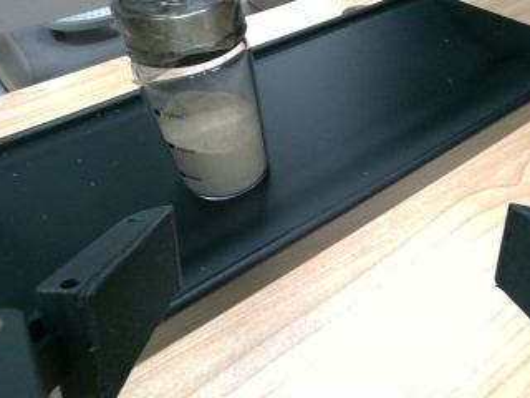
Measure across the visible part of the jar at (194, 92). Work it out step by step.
Actual size ~ 5.4 cm
Edges: (147, 105), (255, 77)
Size in the image = sqrt((255 - 147)**2 + (105 - 77)**2) = 112 px
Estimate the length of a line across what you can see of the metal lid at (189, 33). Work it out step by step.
Actual size ~ 5.1 cm
Edges: (121, 33), (244, 33)
Size in the image = 244 - 121 = 123 px
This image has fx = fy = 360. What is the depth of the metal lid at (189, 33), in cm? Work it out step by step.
Depth = focal length * actual size / size in the image = 360 * 5.1 / 123 = 14.9 cm
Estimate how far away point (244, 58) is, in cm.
17.1
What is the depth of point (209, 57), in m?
0.15
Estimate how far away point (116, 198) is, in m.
0.22
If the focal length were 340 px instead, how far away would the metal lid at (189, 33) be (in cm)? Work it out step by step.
Depth = focal length * actual size / size in the image = 340 * 5.1 / 123 = 14.1 cm
